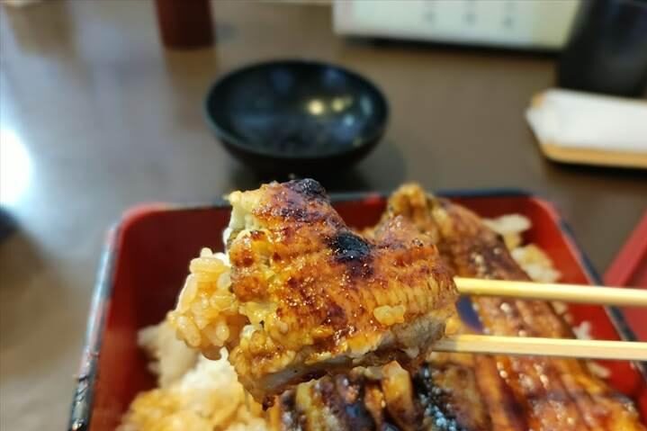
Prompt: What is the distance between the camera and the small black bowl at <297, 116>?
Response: Around 560 mm

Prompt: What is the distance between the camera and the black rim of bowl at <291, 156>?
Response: Around 490 mm

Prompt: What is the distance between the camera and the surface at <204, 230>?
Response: Around 437 mm

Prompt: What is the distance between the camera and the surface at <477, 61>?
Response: Around 688 mm

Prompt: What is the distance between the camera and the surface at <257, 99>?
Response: Around 559 mm

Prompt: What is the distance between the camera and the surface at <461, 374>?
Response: Around 389 mm

